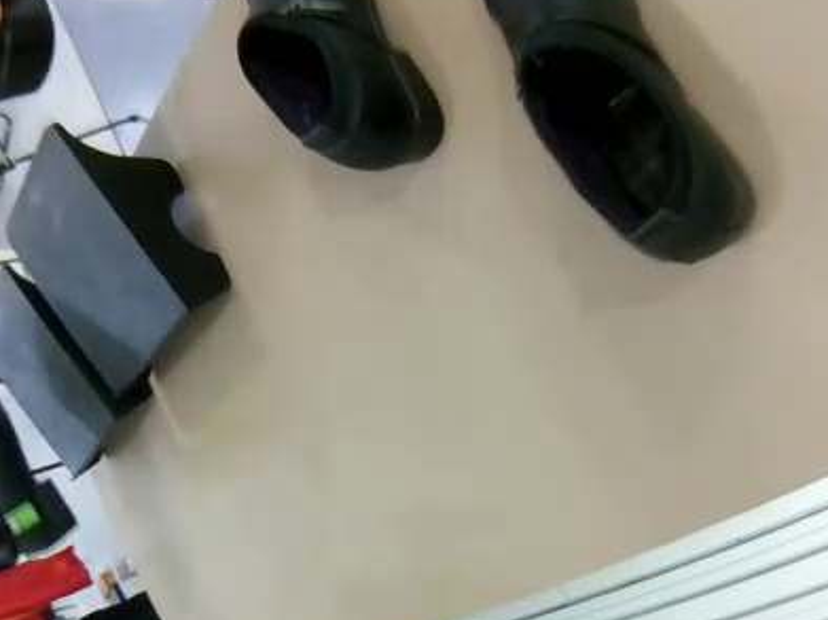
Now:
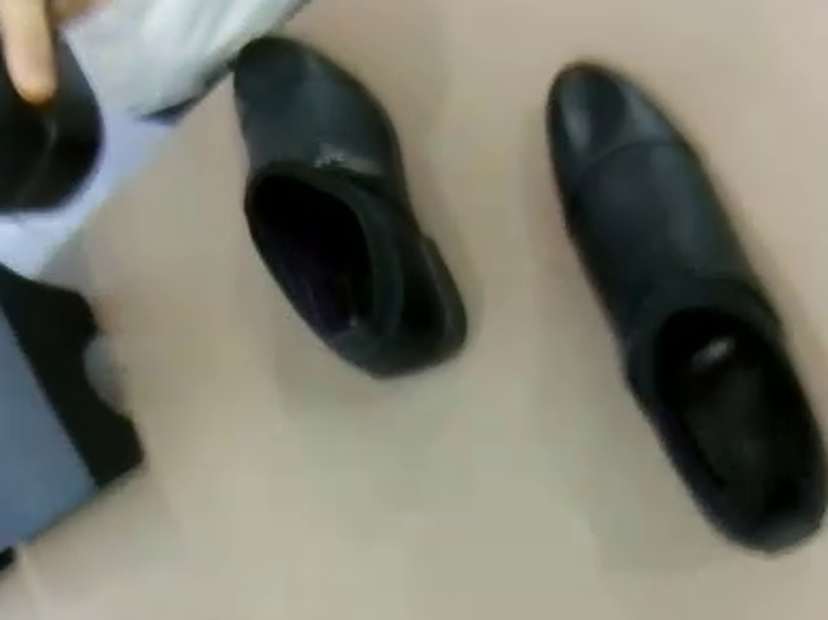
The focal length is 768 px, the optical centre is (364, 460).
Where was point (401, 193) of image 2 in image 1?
[372, 21]
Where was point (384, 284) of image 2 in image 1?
[343, 93]
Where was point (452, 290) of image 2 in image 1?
[422, 91]
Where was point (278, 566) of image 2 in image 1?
[338, 355]
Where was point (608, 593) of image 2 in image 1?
[590, 336]
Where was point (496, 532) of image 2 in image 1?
[494, 293]
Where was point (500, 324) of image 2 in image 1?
[468, 112]
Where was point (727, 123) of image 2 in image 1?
out of view
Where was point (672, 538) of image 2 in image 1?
[635, 277]
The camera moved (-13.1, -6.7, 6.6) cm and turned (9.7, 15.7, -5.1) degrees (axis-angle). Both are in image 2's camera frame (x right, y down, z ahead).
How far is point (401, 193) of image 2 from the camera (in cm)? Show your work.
Match in image 1: (372, 21)
Lens distortion: too large to triangulate
Estimated depth ≈ 43.7 cm
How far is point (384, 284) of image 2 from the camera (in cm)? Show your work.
Match in image 1: (343, 93)
Lens distortion: too large to triangulate
Estimated depth ≈ 39.2 cm
